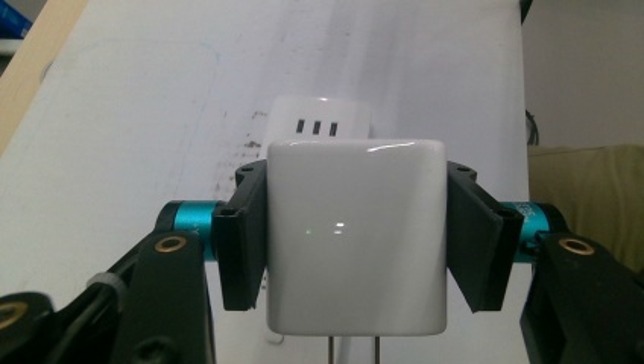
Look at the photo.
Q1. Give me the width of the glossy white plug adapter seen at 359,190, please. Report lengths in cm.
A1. 4.9

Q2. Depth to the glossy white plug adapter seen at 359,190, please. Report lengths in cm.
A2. 9.2

